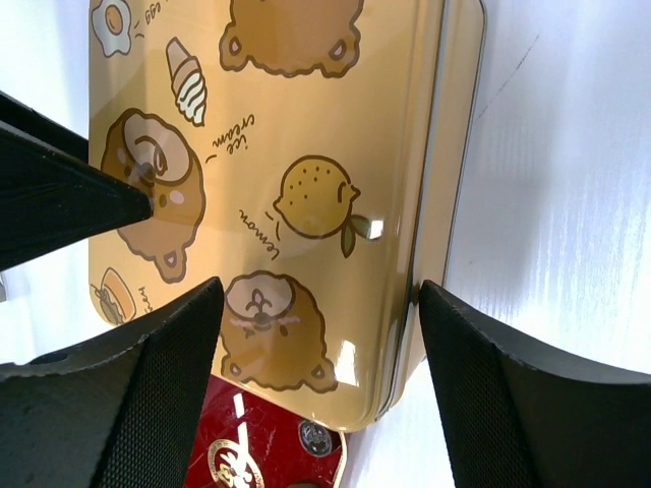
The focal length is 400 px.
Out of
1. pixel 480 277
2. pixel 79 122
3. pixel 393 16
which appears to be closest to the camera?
pixel 393 16

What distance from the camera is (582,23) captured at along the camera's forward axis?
0.145 m

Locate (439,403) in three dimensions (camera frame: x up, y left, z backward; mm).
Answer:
(-50, -35, -123)

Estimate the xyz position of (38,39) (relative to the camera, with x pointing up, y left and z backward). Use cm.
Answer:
(16.8, 23.7, -32.4)

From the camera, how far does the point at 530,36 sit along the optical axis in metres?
0.153

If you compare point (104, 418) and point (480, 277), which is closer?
point (104, 418)

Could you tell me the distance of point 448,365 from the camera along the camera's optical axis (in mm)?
115

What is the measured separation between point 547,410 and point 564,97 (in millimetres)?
133

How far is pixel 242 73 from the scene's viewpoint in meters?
0.148

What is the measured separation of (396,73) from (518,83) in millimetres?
69

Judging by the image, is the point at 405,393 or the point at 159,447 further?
the point at 405,393

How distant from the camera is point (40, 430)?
0.057 m

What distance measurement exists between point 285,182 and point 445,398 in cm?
8.9

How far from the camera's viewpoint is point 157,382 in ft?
0.306

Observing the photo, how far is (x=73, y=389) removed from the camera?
0.063 metres

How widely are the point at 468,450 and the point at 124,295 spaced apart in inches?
7.12

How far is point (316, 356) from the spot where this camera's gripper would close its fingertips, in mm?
25

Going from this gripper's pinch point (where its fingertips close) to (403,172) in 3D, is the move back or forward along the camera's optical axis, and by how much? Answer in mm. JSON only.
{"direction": "back", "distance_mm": 25}

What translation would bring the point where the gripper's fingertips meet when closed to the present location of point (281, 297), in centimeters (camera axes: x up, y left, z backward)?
(-0.3, 1.5, -0.6)

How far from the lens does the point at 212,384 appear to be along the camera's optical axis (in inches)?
11.23

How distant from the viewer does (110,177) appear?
170mm

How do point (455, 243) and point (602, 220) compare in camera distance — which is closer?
point (602, 220)

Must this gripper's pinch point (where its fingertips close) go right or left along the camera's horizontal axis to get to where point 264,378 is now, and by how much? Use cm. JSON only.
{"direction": "left", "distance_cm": 2.4}

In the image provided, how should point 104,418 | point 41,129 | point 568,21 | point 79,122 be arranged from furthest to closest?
point 79,122
point 41,129
point 568,21
point 104,418

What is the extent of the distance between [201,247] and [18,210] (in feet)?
0.226

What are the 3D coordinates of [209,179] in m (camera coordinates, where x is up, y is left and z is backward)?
(0.027, 0.049, -0.165)
